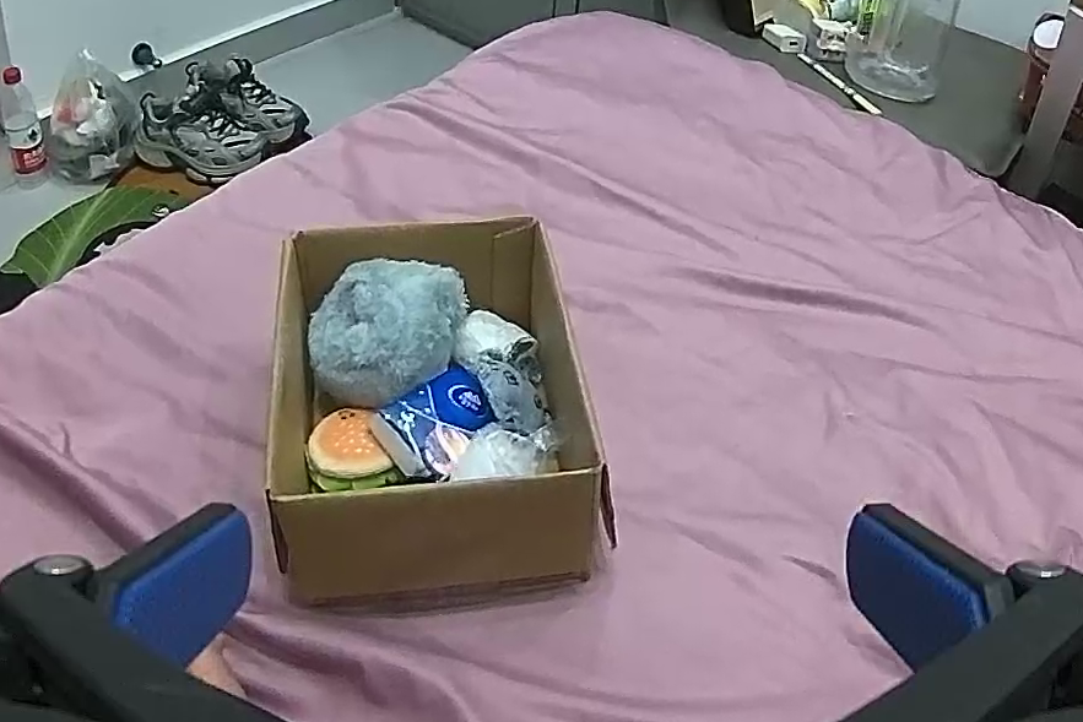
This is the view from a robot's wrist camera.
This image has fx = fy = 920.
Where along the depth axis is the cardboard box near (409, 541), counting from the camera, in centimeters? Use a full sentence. In camera coordinates, the cardboard box near (409, 541) has a depth of 40.1 centimeters.
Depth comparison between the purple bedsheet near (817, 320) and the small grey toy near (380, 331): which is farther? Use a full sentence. When the purple bedsheet near (817, 320) and the small grey toy near (380, 331) are compared by camera distance, the farther is the purple bedsheet.
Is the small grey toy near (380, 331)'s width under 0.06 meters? No.
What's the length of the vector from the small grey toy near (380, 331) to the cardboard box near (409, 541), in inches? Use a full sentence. Taking depth into account, the small grey toy near (380, 331) and the cardboard box near (409, 541) are 5.0 inches apart.
